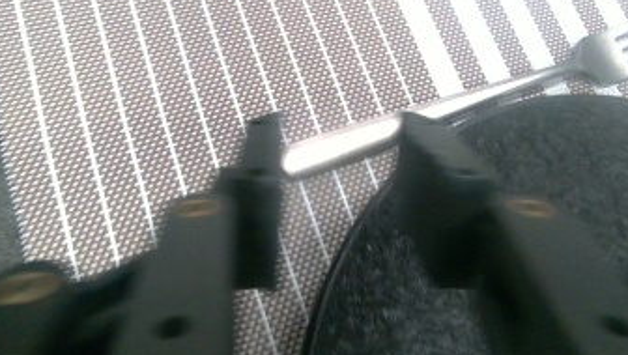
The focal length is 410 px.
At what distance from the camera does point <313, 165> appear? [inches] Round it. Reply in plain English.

Roughly 6 inches from the viewpoint.

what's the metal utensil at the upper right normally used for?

picking up and eating food

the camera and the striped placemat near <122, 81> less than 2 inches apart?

no

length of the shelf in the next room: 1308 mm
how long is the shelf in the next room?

the shelf in the next room is 1308 mm long.

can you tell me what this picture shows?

a blurry black gripper is reaching over a striped woven mat, with a silver fork lying next to a round, dark speckled surface.

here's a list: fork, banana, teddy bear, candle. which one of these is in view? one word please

fork

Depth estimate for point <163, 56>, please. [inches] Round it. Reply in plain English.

Maybe 6 inches.

